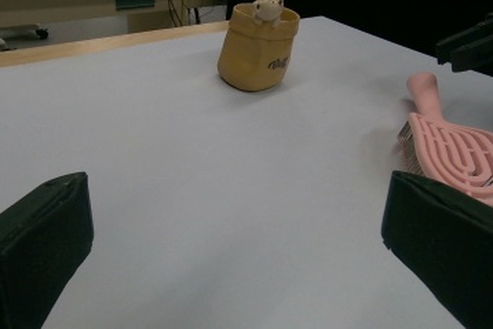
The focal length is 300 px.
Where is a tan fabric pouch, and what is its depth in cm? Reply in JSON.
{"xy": [258, 46], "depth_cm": 30.9}
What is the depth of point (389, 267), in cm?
18.7
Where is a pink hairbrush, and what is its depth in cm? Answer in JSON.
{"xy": [450, 145], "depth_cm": 24.3}
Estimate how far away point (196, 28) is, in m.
0.52
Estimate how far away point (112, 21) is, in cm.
221.7
